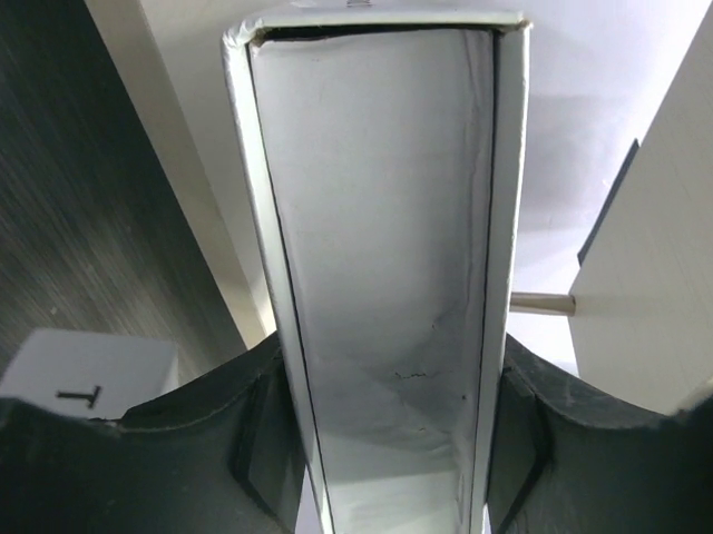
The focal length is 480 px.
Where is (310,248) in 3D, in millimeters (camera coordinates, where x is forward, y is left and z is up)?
(86, 8, 3)

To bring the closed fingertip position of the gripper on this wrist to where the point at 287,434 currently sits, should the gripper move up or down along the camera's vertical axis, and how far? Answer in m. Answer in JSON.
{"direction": "down", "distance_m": 0.021}

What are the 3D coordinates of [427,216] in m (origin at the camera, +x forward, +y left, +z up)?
(0.083, -0.012, 0.009)

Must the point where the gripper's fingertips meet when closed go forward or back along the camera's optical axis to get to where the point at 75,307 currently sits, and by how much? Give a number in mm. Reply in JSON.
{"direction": "forward", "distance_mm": 70}

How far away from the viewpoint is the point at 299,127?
7.6cm

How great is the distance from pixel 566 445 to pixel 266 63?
7.0 cm

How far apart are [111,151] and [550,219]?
490 mm

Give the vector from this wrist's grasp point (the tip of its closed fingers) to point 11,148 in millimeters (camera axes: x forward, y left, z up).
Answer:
(32, 133, 61)

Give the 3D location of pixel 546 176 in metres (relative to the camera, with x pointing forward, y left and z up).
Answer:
(0.530, -0.216, 0.103)

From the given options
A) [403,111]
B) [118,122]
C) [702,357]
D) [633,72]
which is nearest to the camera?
[403,111]

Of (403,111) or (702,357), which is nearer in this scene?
(403,111)

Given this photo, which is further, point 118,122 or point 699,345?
point 699,345

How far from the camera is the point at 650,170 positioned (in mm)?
361

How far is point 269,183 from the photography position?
0.080m

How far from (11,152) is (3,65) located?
1.17 inches

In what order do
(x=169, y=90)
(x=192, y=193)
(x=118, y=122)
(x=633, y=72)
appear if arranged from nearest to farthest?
1. (x=169, y=90)
2. (x=192, y=193)
3. (x=118, y=122)
4. (x=633, y=72)

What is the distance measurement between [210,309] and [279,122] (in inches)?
12.03

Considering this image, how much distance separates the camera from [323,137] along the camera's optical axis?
0.077 m

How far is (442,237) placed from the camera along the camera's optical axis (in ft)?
0.278

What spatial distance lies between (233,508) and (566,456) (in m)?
0.054

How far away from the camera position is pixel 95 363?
0.143 meters

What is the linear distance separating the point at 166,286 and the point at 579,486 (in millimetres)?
276

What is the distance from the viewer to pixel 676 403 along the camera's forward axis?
1.019 ft

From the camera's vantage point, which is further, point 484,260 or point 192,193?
point 192,193

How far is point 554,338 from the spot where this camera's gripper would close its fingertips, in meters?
0.650

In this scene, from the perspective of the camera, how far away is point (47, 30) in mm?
195

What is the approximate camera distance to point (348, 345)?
0.318ft
